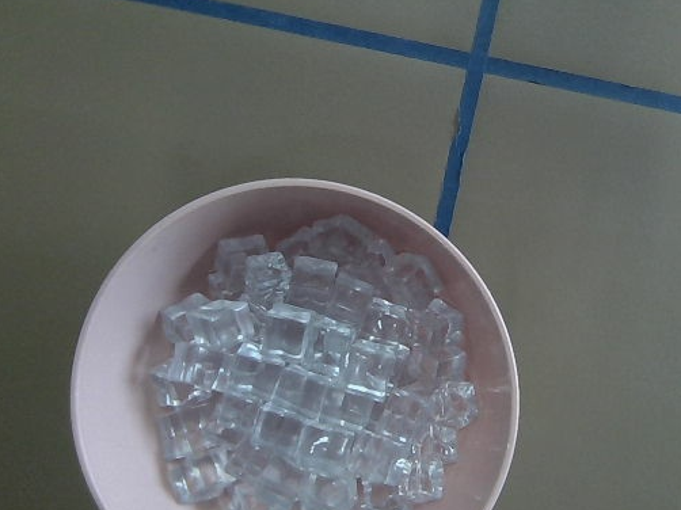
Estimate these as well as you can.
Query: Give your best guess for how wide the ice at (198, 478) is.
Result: around 2.7 cm
